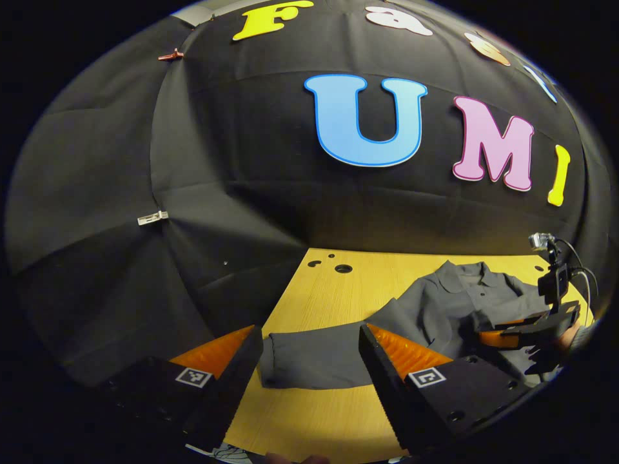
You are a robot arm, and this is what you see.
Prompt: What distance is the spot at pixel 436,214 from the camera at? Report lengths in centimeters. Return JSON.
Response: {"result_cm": 56.7}

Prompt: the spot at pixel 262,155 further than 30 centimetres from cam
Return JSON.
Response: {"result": true}

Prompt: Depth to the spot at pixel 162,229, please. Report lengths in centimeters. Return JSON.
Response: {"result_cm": 47.9}

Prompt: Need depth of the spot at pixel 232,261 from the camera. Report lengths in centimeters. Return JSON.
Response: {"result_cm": 64.7}

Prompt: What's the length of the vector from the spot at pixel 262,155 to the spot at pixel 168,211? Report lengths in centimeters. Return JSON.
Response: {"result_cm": 32.8}

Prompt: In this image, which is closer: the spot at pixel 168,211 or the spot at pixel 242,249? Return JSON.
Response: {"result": "spot at pixel 168,211"}

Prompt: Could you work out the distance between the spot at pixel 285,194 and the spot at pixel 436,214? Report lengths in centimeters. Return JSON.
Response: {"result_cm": 48.0}

